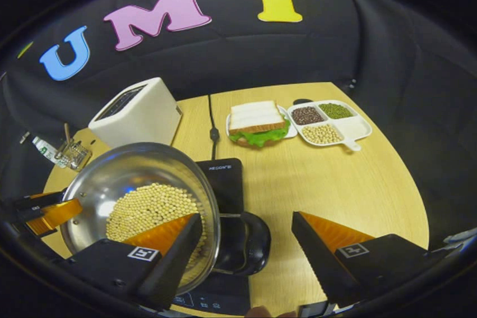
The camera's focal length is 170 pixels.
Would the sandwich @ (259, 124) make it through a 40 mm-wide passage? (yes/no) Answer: no
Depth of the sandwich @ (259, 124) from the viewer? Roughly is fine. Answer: About 0.29 m from the camera.
